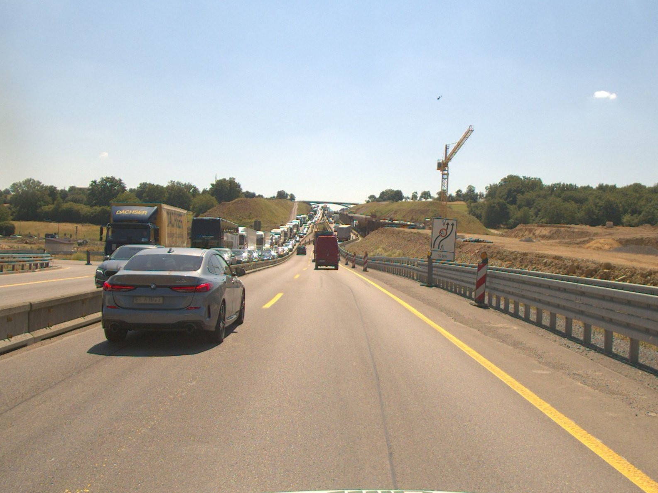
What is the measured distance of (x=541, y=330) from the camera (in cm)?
1334

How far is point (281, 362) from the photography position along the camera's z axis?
8.73 m

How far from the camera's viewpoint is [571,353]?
1021 centimetres

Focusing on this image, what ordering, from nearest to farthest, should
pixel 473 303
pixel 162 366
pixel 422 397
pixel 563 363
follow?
pixel 422 397
pixel 162 366
pixel 563 363
pixel 473 303

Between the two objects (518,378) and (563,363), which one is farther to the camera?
(563,363)

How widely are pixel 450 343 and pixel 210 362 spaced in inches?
159

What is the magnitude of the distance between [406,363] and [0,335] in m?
5.42

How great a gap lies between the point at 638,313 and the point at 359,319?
19.4 ft

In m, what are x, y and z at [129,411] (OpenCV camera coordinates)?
(-1.83, 1.44, 6.20)

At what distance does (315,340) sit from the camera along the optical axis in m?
10.9

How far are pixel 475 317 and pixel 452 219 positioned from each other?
1805 centimetres

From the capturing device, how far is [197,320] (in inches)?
357

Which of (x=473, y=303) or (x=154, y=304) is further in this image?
(x=473, y=303)

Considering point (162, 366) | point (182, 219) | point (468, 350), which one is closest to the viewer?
point (162, 366)

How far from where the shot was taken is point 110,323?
8755 mm

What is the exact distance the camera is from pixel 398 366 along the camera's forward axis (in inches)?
338

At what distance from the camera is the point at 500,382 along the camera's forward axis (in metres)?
7.71

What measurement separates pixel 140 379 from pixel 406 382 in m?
2.99

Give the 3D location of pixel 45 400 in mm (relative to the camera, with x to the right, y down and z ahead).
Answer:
(-2715, 1409, 6502)

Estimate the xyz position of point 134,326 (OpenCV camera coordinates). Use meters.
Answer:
(-2.51, 0.99, 8.74)

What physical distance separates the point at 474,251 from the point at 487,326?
149 ft

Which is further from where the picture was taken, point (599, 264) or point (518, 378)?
point (599, 264)

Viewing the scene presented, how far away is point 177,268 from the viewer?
919 cm
